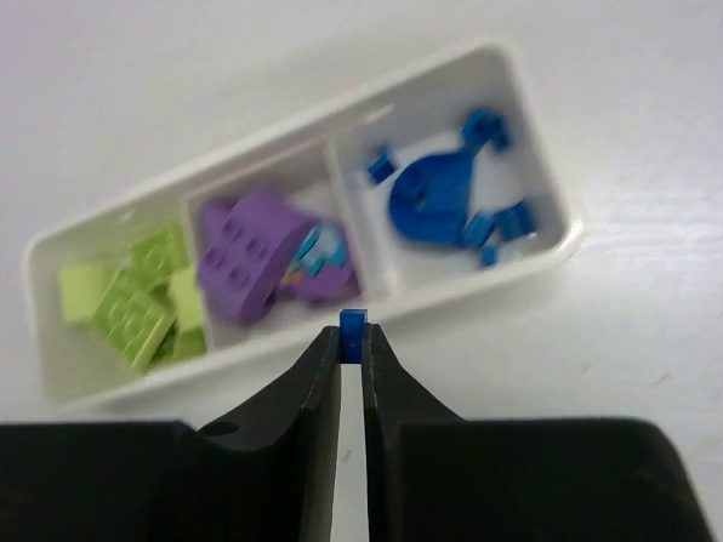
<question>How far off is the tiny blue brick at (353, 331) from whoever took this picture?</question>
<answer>Close to 13.6 cm.</answer>
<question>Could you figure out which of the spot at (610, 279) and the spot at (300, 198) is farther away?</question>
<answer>That would be the spot at (300, 198).</answer>
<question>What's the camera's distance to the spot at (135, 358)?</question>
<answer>Depth: 24.4 cm.</answer>
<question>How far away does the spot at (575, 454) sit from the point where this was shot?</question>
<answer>3.2 cm.</answer>
